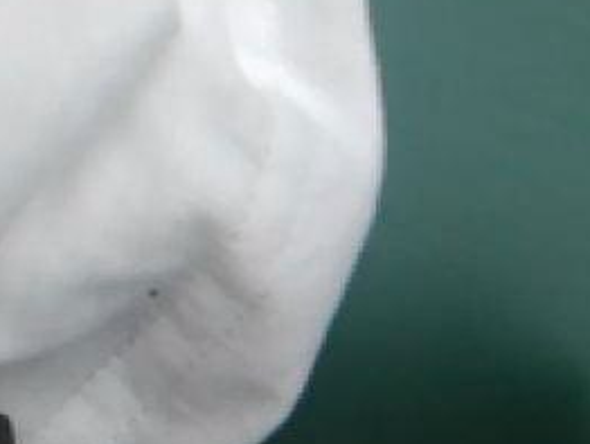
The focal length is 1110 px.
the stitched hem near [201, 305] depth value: 4.7 in.
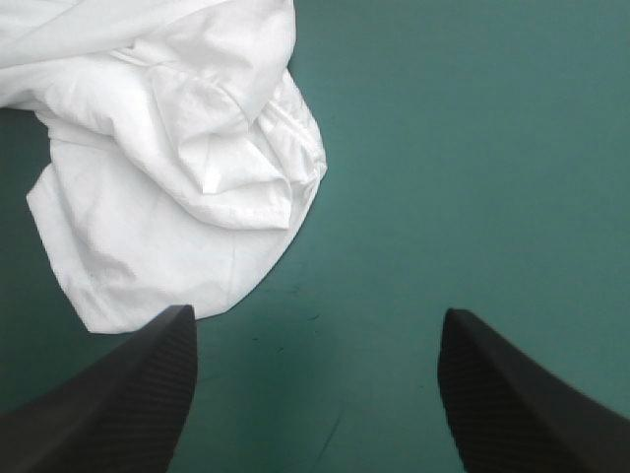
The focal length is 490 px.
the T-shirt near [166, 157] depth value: 13.6 in.
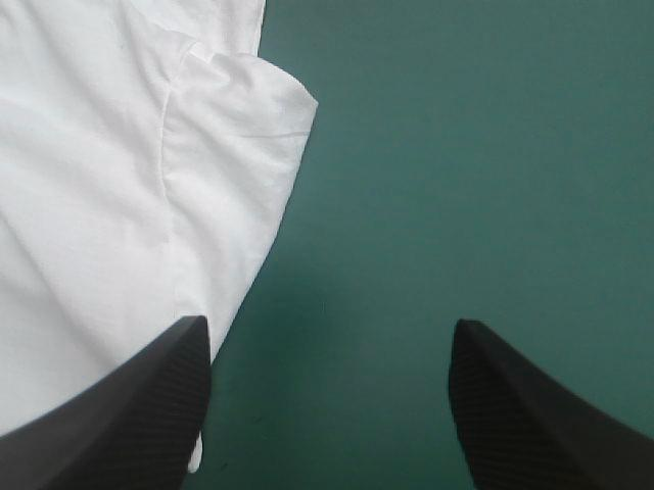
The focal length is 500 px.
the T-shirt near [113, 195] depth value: 10.9 in.
